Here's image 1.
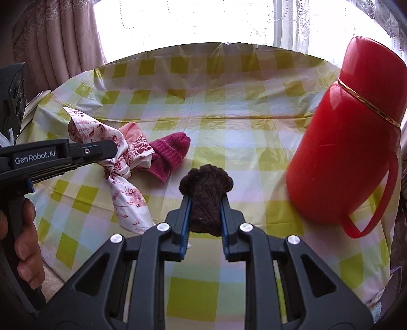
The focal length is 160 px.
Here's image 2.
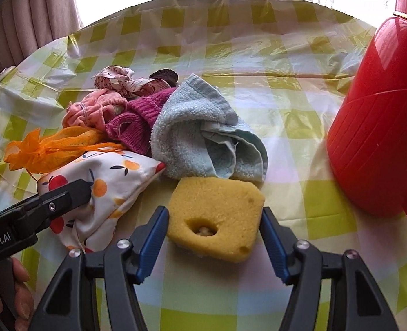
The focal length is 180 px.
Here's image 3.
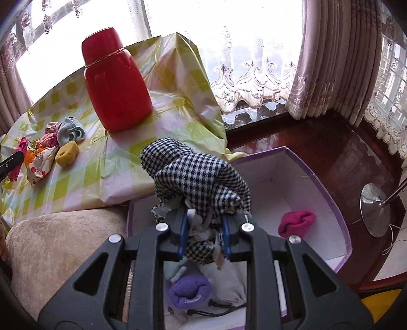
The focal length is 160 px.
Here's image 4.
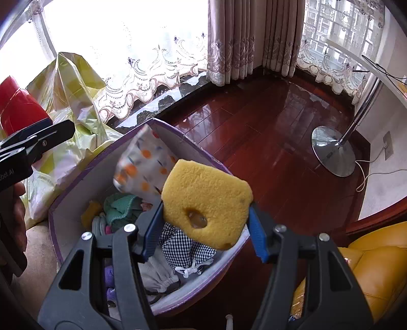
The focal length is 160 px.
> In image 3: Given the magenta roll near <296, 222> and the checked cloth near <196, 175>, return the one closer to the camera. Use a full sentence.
From the camera's viewpoint, the closer of the magenta roll near <296, 222> and the checked cloth near <196, 175> is the checked cloth.
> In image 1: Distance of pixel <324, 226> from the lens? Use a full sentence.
The estimated depth of pixel <324, 226> from the camera is 6.3 inches.
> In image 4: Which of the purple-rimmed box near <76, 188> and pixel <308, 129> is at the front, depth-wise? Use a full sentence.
Weighing the purple-rimmed box near <76, 188> against pixel <308, 129> for camera distance, the nearer is the purple-rimmed box near <76, 188>.
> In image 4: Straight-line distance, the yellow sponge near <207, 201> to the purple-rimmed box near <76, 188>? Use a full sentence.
The actual distance between the yellow sponge near <207, 201> and the purple-rimmed box near <76, 188> is close to 10.6 inches.
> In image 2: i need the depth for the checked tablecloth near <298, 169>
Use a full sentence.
The estimated depth of the checked tablecloth near <298, 169> from the camera is 6.1 inches.
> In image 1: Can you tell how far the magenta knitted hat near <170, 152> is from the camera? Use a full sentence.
Looking through the camera, the magenta knitted hat near <170, 152> is about 9.2 inches away.
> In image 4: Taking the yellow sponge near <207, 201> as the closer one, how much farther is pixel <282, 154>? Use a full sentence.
Taking the yellow sponge near <207, 201> as the reference, pixel <282, 154> is farther away by 30.1 inches.
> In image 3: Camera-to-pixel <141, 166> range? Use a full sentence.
Seen from the camera, pixel <141, 166> lies at a depth of 9.4 inches.
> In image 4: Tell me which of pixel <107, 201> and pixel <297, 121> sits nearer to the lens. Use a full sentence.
Of pixel <107, 201> and pixel <297, 121>, nearest the camera position is pixel <107, 201>.
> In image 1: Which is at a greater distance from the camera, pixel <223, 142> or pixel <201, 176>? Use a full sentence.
Checking pixel <223, 142> against pixel <201, 176>, the farther from the camera turns out to be pixel <223, 142>.
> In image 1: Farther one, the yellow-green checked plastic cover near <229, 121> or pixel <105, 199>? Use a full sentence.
Of the yellow-green checked plastic cover near <229, 121> and pixel <105, 199>, the one sitting further away is the yellow-green checked plastic cover near <229, 121>.
